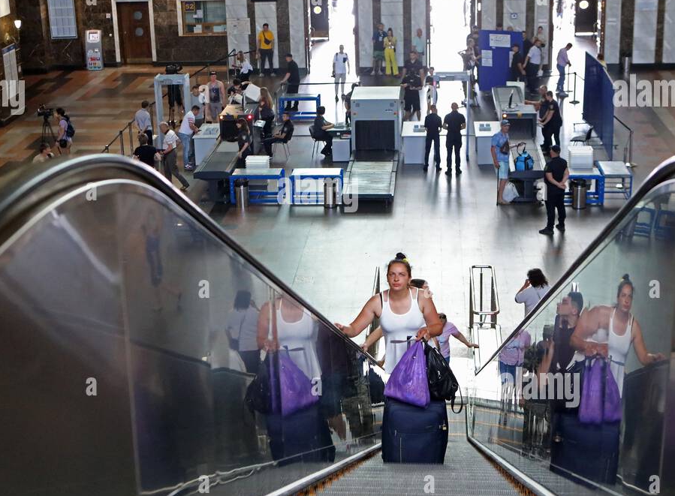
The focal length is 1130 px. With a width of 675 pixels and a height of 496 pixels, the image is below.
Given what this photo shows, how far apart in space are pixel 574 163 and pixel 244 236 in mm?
5438

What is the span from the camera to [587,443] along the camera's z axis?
222 inches

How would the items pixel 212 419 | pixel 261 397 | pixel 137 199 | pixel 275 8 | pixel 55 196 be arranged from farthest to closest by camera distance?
pixel 275 8 > pixel 261 397 > pixel 212 419 > pixel 137 199 > pixel 55 196

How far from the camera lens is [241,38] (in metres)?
29.9

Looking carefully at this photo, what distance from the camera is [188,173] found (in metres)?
20.6

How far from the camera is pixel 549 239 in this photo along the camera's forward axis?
16.6 m

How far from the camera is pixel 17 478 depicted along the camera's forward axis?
2.91m

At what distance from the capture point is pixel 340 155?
20.9 m

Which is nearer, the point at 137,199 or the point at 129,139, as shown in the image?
the point at 137,199

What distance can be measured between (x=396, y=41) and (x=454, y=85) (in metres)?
2.56

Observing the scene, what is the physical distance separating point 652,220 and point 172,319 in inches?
77.6

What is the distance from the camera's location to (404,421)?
7688 mm

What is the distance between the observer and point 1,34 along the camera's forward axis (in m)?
24.4

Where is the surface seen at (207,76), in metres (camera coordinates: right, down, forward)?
(-3.37, -4.45, 29.32)

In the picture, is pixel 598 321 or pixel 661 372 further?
pixel 598 321

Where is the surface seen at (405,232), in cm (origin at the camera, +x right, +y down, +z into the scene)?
(101, -24, 1703)

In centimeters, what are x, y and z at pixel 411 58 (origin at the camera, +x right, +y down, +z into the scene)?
(173, -446, 2657)

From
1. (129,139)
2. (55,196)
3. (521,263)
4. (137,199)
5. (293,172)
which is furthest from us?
(129,139)

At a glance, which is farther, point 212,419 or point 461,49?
point 461,49

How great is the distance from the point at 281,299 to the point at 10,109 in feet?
66.2

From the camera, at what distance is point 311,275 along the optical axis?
1534cm

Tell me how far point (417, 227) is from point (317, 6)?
15.3 m

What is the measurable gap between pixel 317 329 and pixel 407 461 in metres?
1.22
